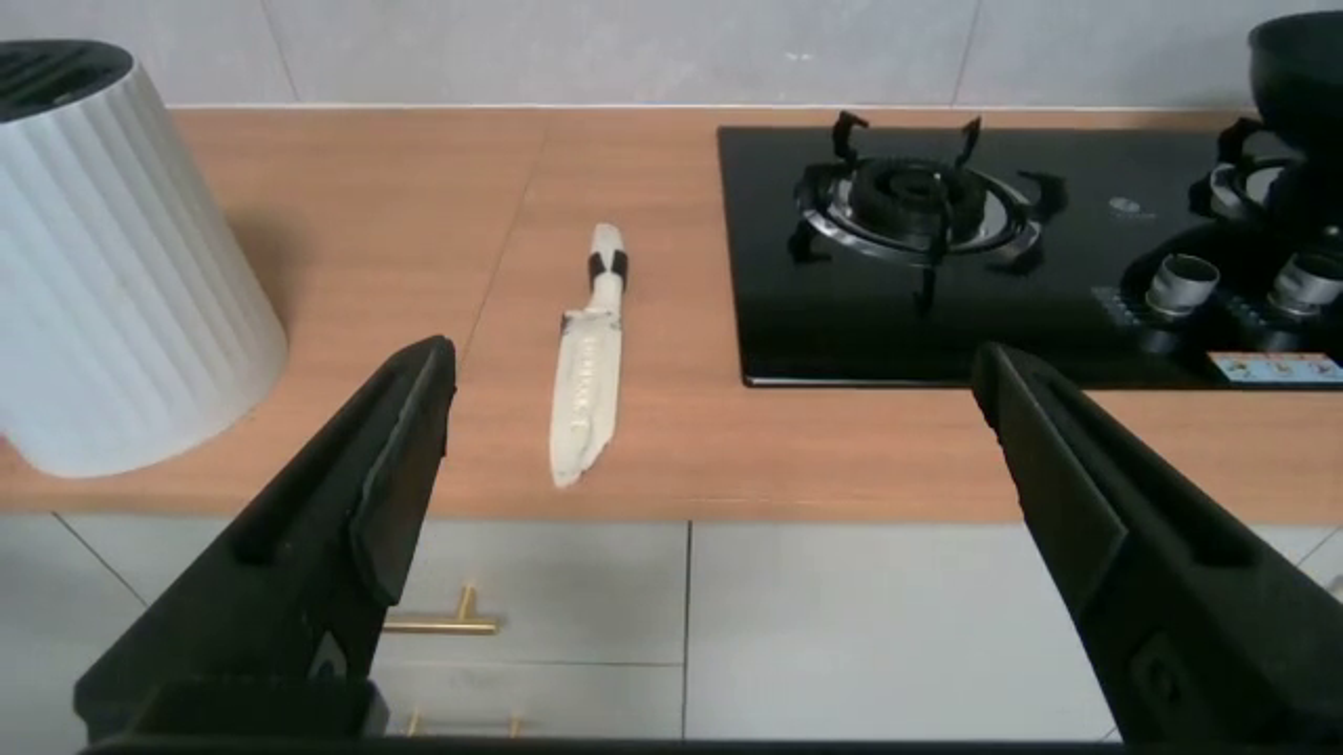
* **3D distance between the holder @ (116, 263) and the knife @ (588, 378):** 25.5 centimetres.
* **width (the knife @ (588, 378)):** 4.0 centimetres.
